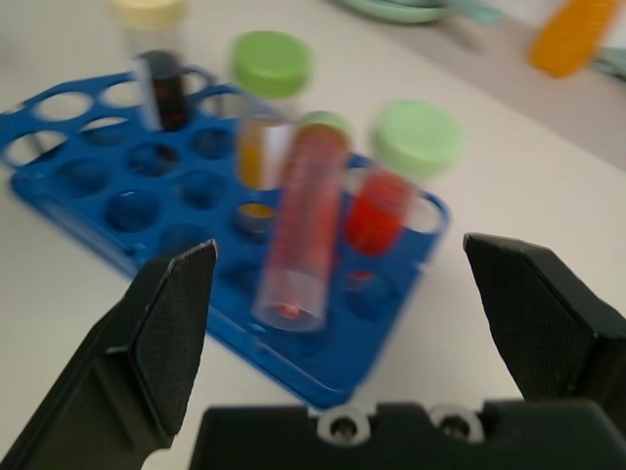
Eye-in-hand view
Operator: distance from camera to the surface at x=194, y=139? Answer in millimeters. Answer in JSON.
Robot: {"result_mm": 224}
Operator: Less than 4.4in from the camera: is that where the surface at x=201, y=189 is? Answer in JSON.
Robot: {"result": false}
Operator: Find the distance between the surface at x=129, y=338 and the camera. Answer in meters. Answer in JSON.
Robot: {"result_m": 0.060}
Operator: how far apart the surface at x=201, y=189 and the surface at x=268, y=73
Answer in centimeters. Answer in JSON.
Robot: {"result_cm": 8.3}
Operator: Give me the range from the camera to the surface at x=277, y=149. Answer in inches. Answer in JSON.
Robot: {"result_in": 7.5}
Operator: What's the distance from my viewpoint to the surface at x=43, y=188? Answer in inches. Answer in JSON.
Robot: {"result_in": 7.5}
